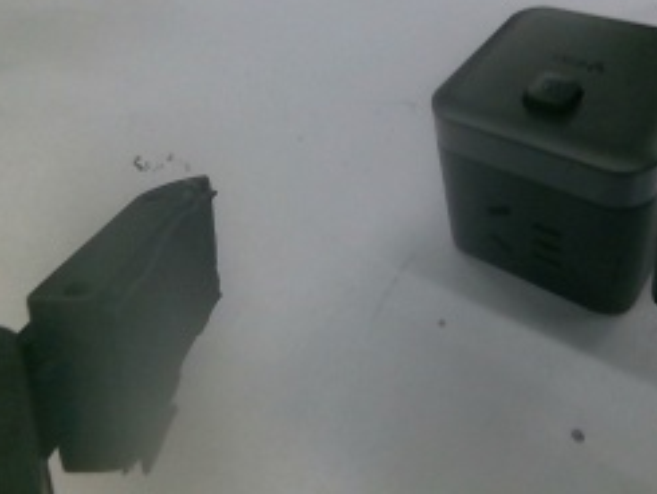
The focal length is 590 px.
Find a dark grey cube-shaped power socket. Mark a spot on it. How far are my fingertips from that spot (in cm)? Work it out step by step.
Where the fingertips would meet: pixel (428, 205), depth ≈ 11.2 cm
Dark grey cube-shaped power socket: pixel (569, 108), depth ≈ 14.0 cm
Ahead = object depth - fingertip depth = 14.0 - 11.2 = 2.8 cm
Right of the fingertips ≈ 3.6 cm
Down from the fingertips ≈ -2.1 cm
Total distance = √(ahead² + right² + down²) = √(2.8² + 3.6² + (-2.1)²) = 5.0 cm
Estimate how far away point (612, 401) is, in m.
0.145
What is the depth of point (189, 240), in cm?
8.6
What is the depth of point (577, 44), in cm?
15.9
